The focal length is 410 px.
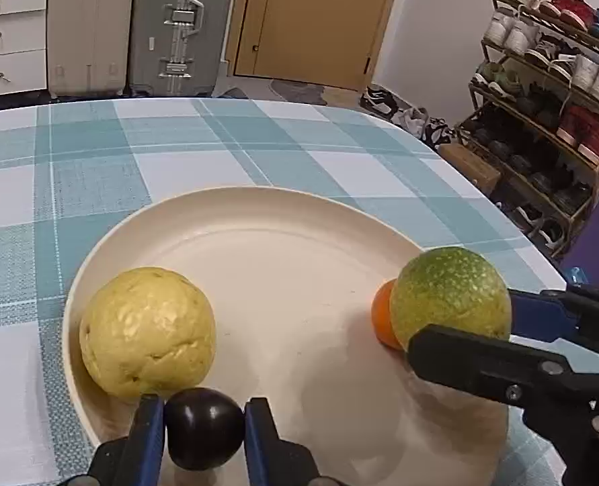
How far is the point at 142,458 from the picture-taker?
0.079 metres

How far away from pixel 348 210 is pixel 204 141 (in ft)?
0.483

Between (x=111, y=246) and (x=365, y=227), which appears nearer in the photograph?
(x=111, y=246)

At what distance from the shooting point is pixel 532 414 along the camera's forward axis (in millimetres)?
100

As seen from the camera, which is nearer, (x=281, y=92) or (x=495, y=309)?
(x=495, y=309)

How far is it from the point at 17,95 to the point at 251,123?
131.6 centimetres

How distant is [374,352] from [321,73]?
7.560 ft

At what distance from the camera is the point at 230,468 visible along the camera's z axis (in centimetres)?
12.9

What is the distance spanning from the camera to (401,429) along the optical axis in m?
0.164

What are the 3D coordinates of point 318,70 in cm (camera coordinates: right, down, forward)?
(15.1, -98.7, 223.0)

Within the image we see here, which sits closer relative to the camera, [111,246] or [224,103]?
[111,246]

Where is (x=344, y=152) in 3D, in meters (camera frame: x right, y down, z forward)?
(0.045, -0.086, 0.387)

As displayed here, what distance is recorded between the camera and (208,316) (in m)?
0.132

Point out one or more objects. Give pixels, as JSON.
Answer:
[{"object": "crowded shoe rack", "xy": [558, 103]}]

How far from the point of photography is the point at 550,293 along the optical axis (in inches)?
6.31

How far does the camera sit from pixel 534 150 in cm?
148.8

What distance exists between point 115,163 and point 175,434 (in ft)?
0.731

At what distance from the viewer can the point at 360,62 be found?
7.577 ft
